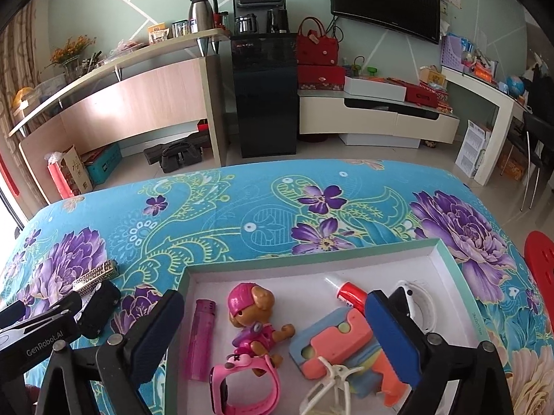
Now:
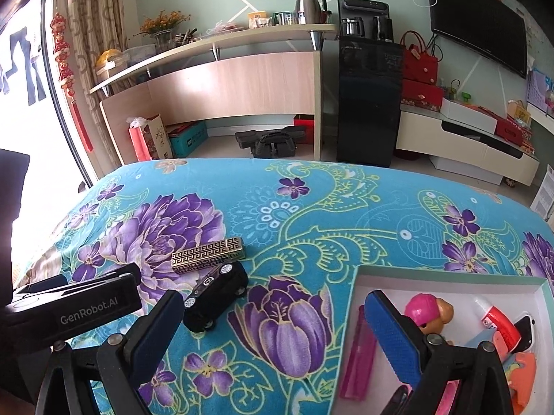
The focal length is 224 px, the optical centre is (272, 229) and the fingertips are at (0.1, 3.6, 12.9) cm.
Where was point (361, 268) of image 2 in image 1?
[191, 269]
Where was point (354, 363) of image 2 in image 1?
[193, 349]
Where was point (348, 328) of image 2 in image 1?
[185, 320]
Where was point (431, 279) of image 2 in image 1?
[269, 266]
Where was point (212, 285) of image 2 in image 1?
[90, 301]
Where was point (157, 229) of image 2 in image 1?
[64, 264]
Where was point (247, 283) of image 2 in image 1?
[120, 295]
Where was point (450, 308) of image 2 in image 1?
[266, 295]
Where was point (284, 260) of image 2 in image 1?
[144, 271]
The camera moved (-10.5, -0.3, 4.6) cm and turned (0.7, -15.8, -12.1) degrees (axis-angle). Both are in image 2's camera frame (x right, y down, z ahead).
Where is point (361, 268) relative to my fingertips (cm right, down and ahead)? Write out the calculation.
In image 1: (191, 269)
Lens distortion: too large to triangulate
Depth by eye: about 17.9 cm
Right of the camera: about 7.6 cm
Down from the camera: about 3.4 cm
From the fingertips = (right, down, depth) - fingertips = (7.6, 3.4, 17.9) - (0.1, 3.6, 12.9) = (7.5, -0.2, 5.0) cm
Between the fingers? no
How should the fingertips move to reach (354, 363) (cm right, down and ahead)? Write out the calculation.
In image 1: (193, 349)
Lens distortion: too large to triangulate
Depth by eye: about 13.8 cm
Right of the camera: about 6.1 cm
Down from the camera: about 10.1 cm
From the fingertips = (right, down, depth) - fingertips = (6.1, 10.1, 13.8) - (0.1, 3.6, 12.9) = (6.0, 6.5, 0.9) cm
Between the fingers? no
